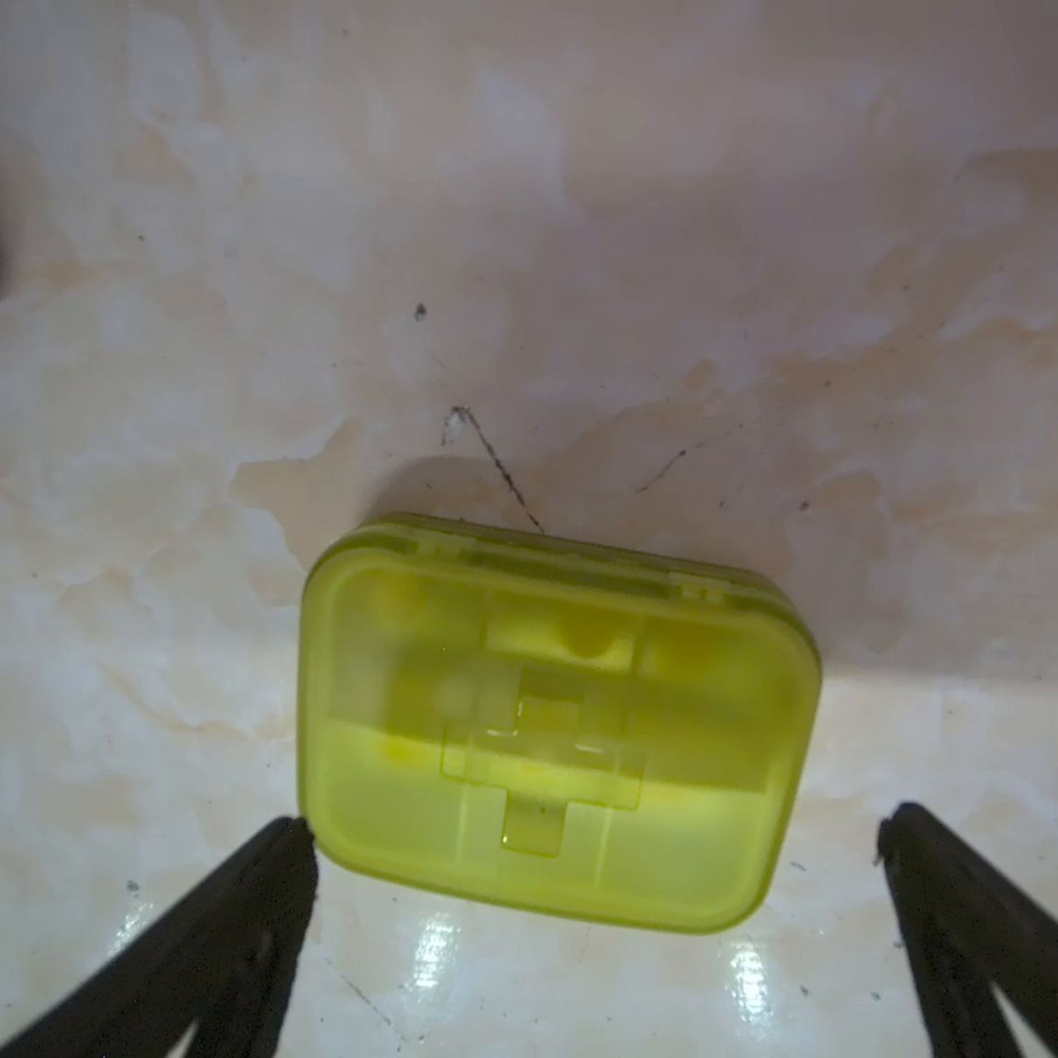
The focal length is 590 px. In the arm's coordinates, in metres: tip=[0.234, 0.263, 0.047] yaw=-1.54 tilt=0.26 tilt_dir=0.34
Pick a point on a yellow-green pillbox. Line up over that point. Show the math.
Yellow-green pillbox: pixel (562, 725)
Going straight down, the gripper lands at: (615, 769)
Offset right in the picture ≈ -0.011 m
Offset up in the picture ≈ 0.009 m
Picture right, in the arm's axes = (cos(yaw), sin(yaw)) = (cos(-1.54), sin(-1.54)) = (0.031, -1.000)
Picture up, in the arm's axes = (-sin(yaw), cos(yaw)) = (1.000, 0.031)
Move = offset right × picture right + offset up × picture up = -0.011 × (0.031, -1.000) + 0.009 × (1.000, 0.031) = (0.009, 0.011) m
Goal = tip + move = (0.234, 0.263) + (0.009, 0.011) = (0.243, 0.274) m
Distance to move = √(0.009² + 0.011²) = 0.014 m
Already lined up (within 0.02 m)? 0.014 < 0.02, so yes
